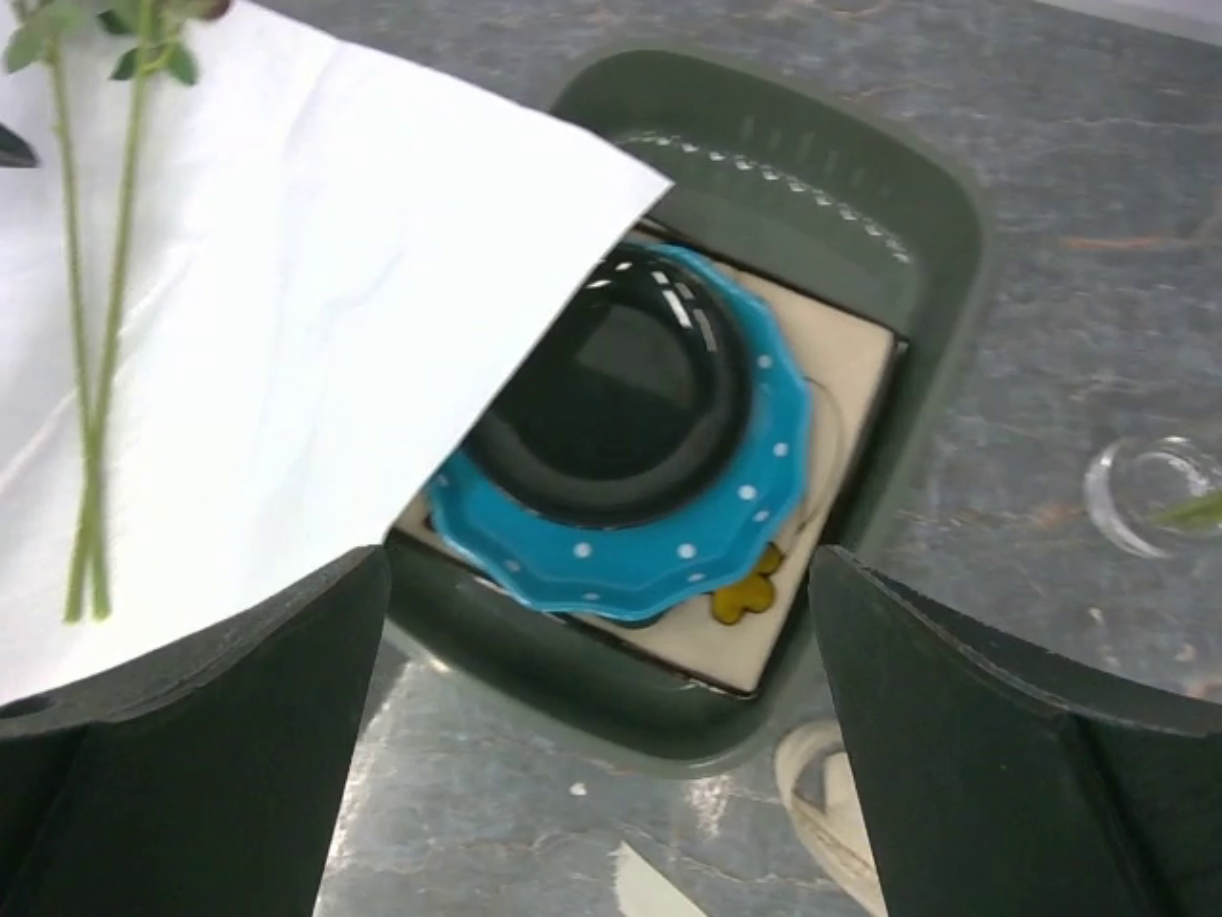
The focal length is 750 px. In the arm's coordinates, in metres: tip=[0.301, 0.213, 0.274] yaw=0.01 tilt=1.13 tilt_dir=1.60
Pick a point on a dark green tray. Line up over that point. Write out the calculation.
Dark green tray: pixel (902, 256)
Spot straight below the gripper: (622, 621)
Error right in the picture ≈ 0.164 m
Error up in the picture ≈ 0.207 m
Picture right, in the arm's axes = (cos(yaw), sin(yaw)) = (cos(0.01), sin(0.01)) = (1.000, 0.010)
Picture up, in the arm's axes = (-sin(yaw), cos(yaw)) = (-0.010, 1.000)
Move = error right × picture right + error up × picture up = 0.164 × (1.000, 0.010) + 0.207 × (-0.010, 1.000) = (0.162, 0.209) m
New position = tip + move = (0.301, 0.213) + (0.162, 0.209) = (0.463, 0.422) m
Distance to move = √(0.162² + 0.209²) = 0.264 m
Lined up already (within 0.02 m)? 0.264 ≥ 0.02, so no
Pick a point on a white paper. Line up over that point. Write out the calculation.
White paper: pixel (354, 262)
Spot straight below the gripper: (622, 621)
Error right in the picture ≈ -0.142 m
Error up in the picture ≈ 0.189 m
Picture right, in the arm's axes = (cos(yaw), sin(yaw)) = (cos(0.01), sin(0.01)) = (1.000, 0.010)
Picture up, in the arm's axes = (-sin(yaw), cos(yaw)) = (-0.010, 1.000)
Move = error right × picture right + error up × picture up = -0.142 × (1.000, 0.010) + 0.189 × (-0.010, 1.000) = (-0.144, 0.188) m
New position = tip + move = (0.301, 0.213) + (-0.144, 0.188) = (0.157, 0.401) m
Distance to move = √((-0.144)² + 0.188²) = 0.237 m
Lined up already (within 0.02 m)? 0.237 ≥ 0.02, so no
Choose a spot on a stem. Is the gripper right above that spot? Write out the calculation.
Stem: pixel (96, 497)
Spot straight below the gripper: (622, 621)
Error right in the picture ≈ -0.298 m
Error up in the picture ≈ 0.073 m
Picture right, in the arm's axes = (cos(yaw), sin(yaw)) = (cos(0.01), sin(0.01)) = (1.000, 0.010)
Picture up, in the arm's axes = (-sin(yaw), cos(yaw)) = (-0.010, 1.000)
Move = error right × picture right + error up × picture up = -0.298 × (1.000, 0.010) + 0.073 × (-0.010, 1.000) = (-0.299, 0.070) m
New position = tip + move = (0.301, 0.213) + (-0.299, 0.070) = (0.002, 0.283) m
Distance to move = √((-0.299)² + 0.070²) = 0.307 m
Lined up (within 0.02 m)? 0.307 ≥ 0.02, so no
